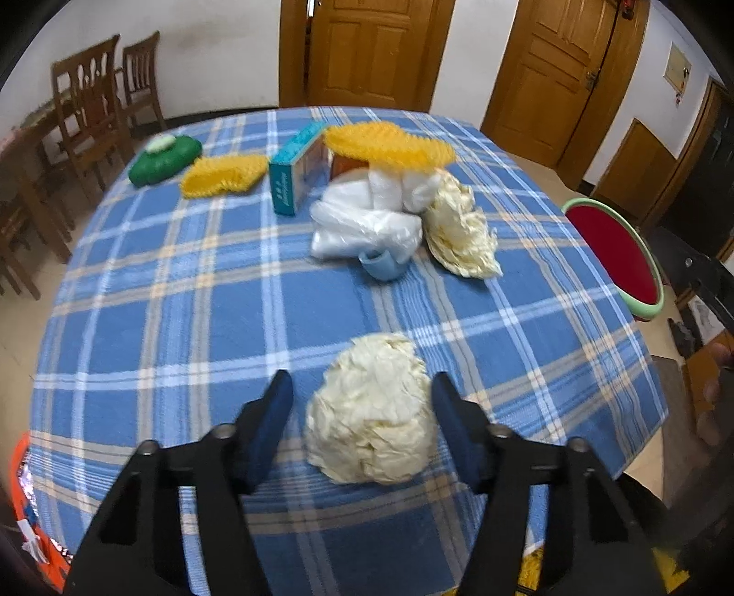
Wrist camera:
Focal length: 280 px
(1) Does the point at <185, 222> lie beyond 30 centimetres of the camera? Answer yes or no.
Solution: No
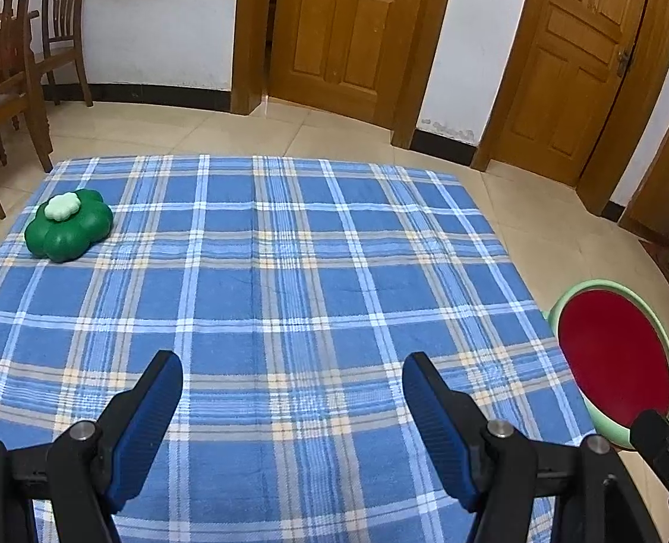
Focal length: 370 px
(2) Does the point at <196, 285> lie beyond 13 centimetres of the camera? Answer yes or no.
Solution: Yes
